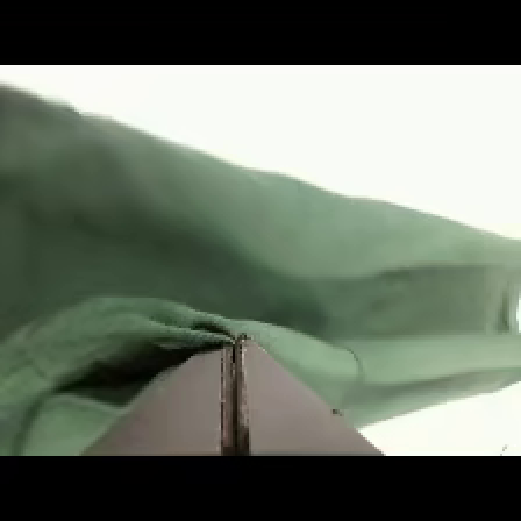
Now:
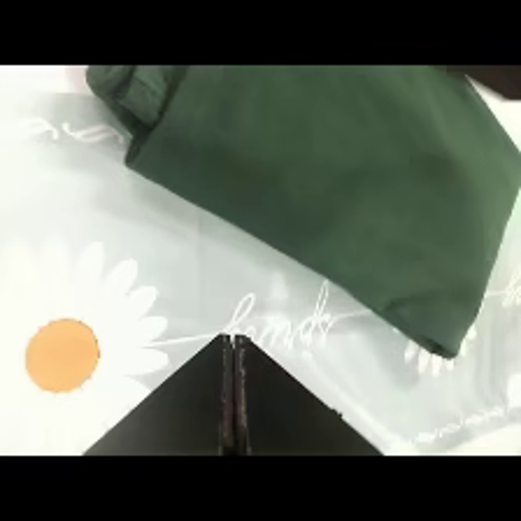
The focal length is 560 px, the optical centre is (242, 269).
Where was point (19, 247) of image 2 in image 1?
out of view
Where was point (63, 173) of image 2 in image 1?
out of view
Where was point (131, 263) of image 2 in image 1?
out of view
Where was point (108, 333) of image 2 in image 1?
out of view
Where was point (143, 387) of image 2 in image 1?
out of view
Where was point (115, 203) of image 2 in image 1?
out of view
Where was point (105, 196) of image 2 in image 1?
out of view
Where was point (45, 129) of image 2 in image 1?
out of view
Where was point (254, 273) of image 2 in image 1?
out of view
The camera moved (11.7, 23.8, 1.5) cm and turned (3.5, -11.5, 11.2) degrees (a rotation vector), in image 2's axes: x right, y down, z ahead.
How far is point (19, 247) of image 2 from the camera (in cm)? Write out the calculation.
Match in image 1: out of view, so can't triangulate
Depth by eye ~ 27.2 cm
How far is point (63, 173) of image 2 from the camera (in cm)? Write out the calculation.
Match in image 1: out of view, so can't triangulate
Depth by eye ~ 28.2 cm
